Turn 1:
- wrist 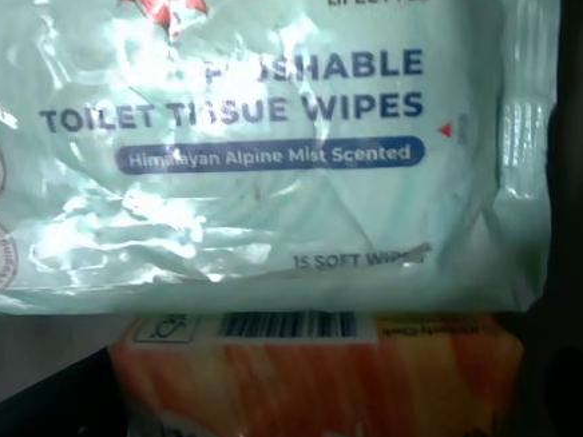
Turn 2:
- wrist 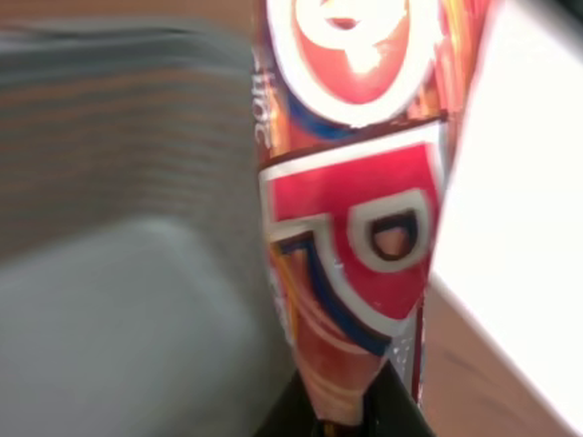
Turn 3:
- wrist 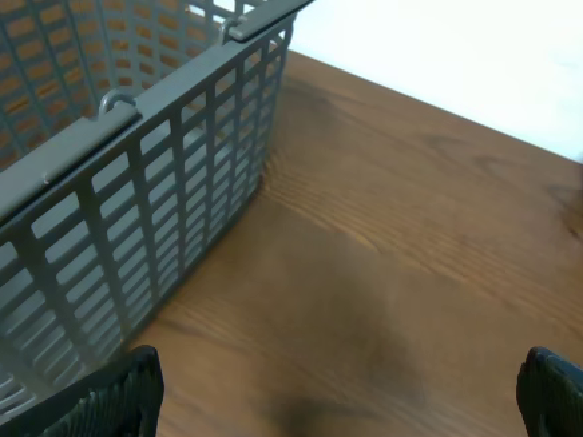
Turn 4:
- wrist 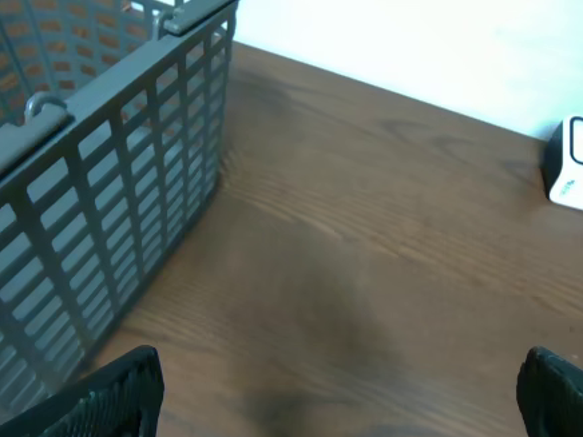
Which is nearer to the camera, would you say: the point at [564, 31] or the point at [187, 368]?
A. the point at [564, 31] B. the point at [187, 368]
B
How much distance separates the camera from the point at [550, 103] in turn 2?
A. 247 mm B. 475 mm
B
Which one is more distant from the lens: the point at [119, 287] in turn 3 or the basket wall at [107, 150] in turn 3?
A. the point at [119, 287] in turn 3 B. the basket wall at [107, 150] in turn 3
A
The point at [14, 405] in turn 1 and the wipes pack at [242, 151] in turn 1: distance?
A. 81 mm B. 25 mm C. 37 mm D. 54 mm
D
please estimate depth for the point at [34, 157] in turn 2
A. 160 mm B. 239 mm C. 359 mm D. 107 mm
C
